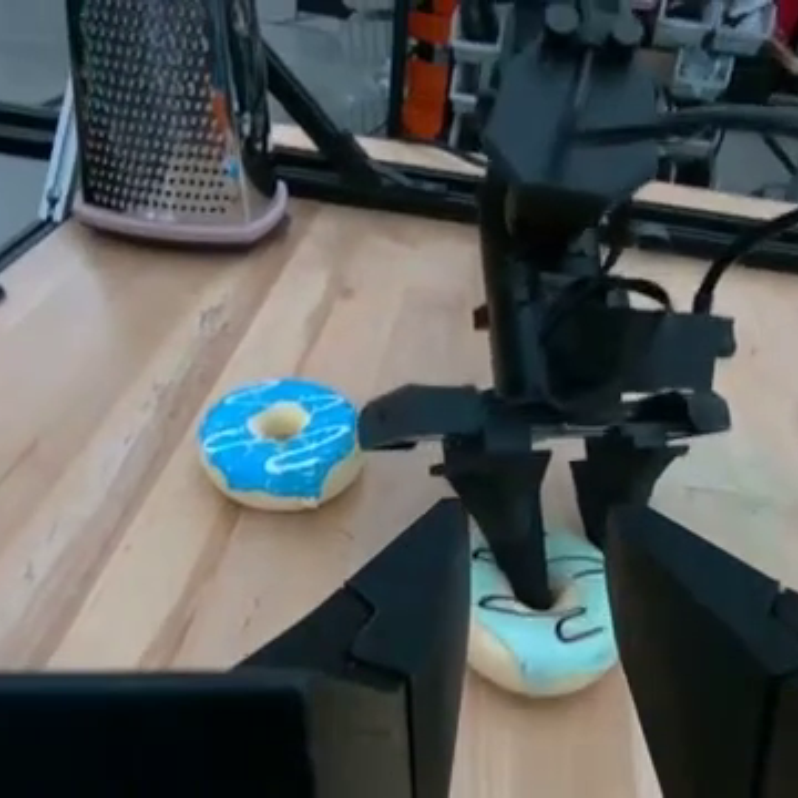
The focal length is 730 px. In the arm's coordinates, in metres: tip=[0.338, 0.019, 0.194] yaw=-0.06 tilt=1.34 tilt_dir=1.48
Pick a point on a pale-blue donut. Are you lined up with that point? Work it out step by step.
Pale-blue donut: pixel (533, 632)
Spot straight below the gripper: below the image
Offset right in the image ≈ 0.034 m
Offset up in the image ≈ 0.107 m
Image right, in the arm's axes = (cos(yaw), sin(yaw)) = (cos(-0.06), sin(-0.06)) = (0.998, -0.060)
Image up, in the arm's axes = (-sin(yaw), cos(yaw)) = (0.060, 0.998)
Move = offset right × image right + offset up × image up = 0.034 × (0.998, -0.060) + 0.107 × (0.060, 0.998) = (0.040, 0.105) m
New position = tip + move = (0.338, 0.019) + (0.040, 0.105) = (0.378, 0.124) m
Distance to move = √(0.040² + 0.105²) = 0.112 m
Lined up (within 0.02 m)? 0.112 ≥ 0.02, so no
